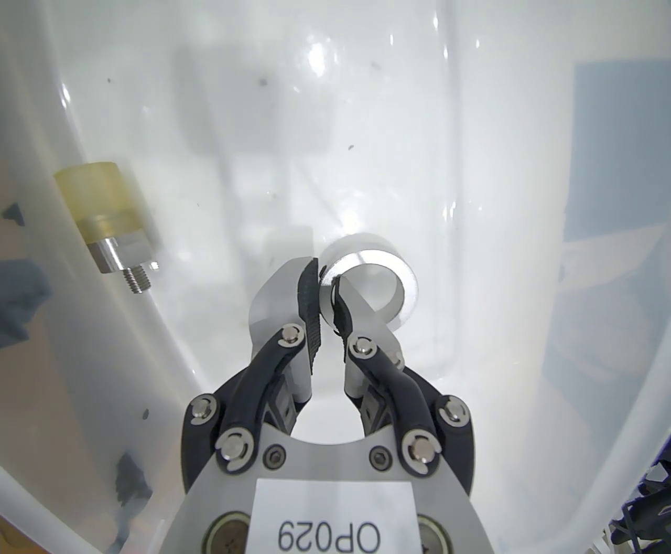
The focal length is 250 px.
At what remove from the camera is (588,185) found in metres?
0.12

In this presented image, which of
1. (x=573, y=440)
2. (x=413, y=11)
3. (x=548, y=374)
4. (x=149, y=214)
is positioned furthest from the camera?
(x=573, y=440)

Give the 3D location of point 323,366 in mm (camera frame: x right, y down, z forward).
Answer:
(0, 54, 161)

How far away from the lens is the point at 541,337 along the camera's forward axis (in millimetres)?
159

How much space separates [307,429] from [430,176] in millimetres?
183

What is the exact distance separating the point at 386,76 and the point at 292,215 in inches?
2.87

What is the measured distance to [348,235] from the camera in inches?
5.12

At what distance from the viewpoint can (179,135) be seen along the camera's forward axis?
0.11 metres

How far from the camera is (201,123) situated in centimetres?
10.9

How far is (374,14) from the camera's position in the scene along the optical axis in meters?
0.10

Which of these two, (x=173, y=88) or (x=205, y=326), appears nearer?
(x=173, y=88)

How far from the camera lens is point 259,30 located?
97 millimetres

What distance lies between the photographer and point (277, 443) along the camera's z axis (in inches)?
2.49

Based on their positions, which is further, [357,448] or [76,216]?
[76,216]

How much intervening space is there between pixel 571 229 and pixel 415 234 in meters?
0.09

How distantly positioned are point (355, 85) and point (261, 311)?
0.341ft

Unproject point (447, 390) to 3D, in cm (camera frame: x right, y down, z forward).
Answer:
(8.7, 7.6, 17.2)
